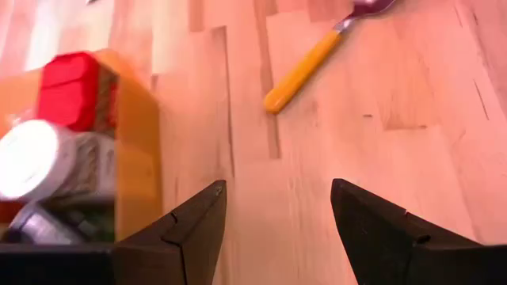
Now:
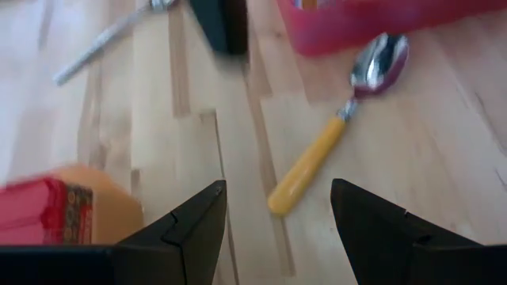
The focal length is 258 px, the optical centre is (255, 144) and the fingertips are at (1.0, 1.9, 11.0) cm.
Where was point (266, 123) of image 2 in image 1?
[269, 38]
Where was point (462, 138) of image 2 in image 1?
[449, 53]
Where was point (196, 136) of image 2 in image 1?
[208, 48]
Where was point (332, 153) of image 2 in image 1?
[325, 62]
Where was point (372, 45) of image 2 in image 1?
out of view
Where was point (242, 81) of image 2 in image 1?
[252, 2]
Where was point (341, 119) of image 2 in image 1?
[336, 31]
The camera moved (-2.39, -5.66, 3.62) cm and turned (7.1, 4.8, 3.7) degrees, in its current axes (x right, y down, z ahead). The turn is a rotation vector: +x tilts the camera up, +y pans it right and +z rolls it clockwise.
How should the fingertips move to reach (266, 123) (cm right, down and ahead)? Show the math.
In image 1: (269, 38)
Lens distortion: small
With the camera's turn undone = (269, 38) rotated by (-7.1, -4.8, -3.7) degrees = (242, 74)
Shift in y = 74 - 123 = -49 px
Pixels from centre = 74 - 144 = -70 px
Depth = (focal length × move down - pixels from centre × move ahead) / shift = (258 × (-5.66) - (-70) × 3.62) / (-49) = (-1460.28 - (-253.4)) / (-49) = -1206.88 / (-49) = 24.6 cm
Right of the camera = (x - centre x) × depth / focal length = (266 - 255) × 24.6 / 258 = 1.0 cm
Down from the camera = (y - centre y) × depth / focal length = (123 - 144) × 24.6 / 258 = -2.0 cm
Offset = (right, down, depth) - fingertips = (1.0, -2.0, 24.6) - (1.0, 1.9, 11.0) = (0.0, -3.9, 13.6) cm
Between the fingers? no
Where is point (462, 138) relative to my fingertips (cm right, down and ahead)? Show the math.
In image 1: (449, 53)
Lens distortion: small
With the camera's turn undone = (449, 53) rotated by (-7.1, -4.8, -3.7) degrees = (406, 81)
Shift in y = 81 - 138 = -57 px
Pixels from centre = 81 - 144 = -63 px
Depth = (focal length × move down - pixels from centre × move ahead) / shift = (258 × (-5.66) - (-63) × 3.62) / (-57) = (-1460.28 - (-228.06)) / (-57) = -1232.22 / (-57) = 21.6 cm
Right of the camera ≈ 17.6 cm
Down from the camera ≈ -0.6 cm
Offset = (right, down, depth) - fingertips = (17.6, -0.6, 21.6) - (1.0, 1.9, 11.0) = (16.6, -2.5, 10.6) cm
Between the fingers? no
